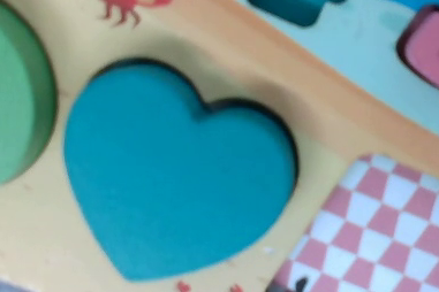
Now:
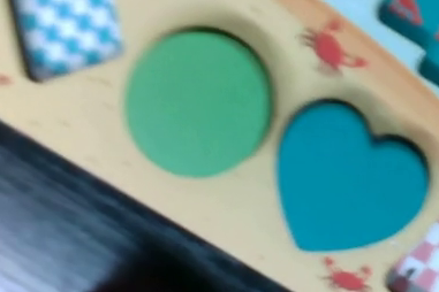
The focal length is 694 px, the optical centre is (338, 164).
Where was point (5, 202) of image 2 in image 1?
out of view
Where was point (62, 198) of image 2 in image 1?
out of view
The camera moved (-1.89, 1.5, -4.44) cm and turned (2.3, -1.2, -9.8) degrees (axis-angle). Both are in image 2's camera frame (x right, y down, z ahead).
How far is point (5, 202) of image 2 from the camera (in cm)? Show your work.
In image 1: out of view, so can't triangulate
Depth by eye ≈ 18.9 cm
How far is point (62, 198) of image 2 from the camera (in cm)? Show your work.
In image 1: out of view, so can't triangulate
Depth by eye ≈ 18.6 cm
